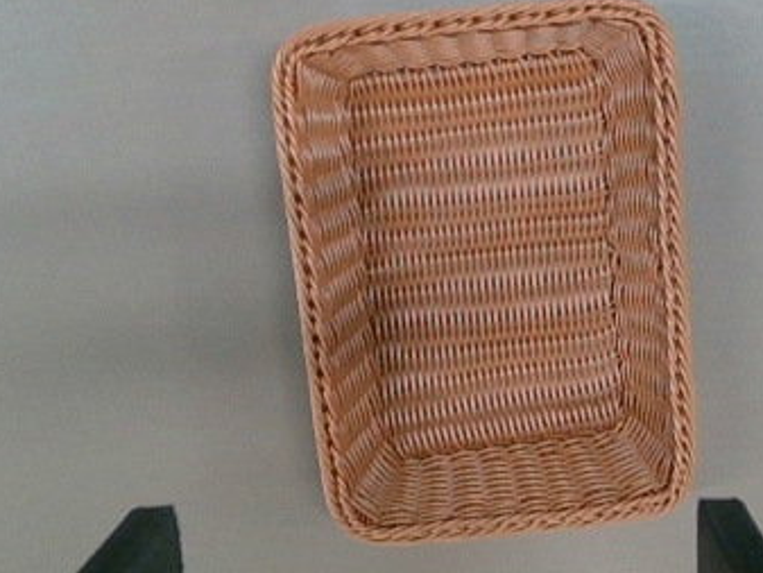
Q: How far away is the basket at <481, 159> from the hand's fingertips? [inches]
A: 17.5
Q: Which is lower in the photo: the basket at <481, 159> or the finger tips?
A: the finger tips
